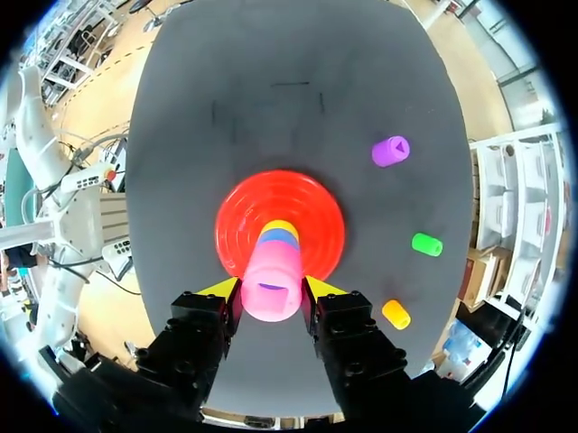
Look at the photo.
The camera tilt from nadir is 7 deg.
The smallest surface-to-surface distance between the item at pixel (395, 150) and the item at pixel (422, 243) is 11.7 centimetres.
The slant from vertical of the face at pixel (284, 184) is 89 deg.
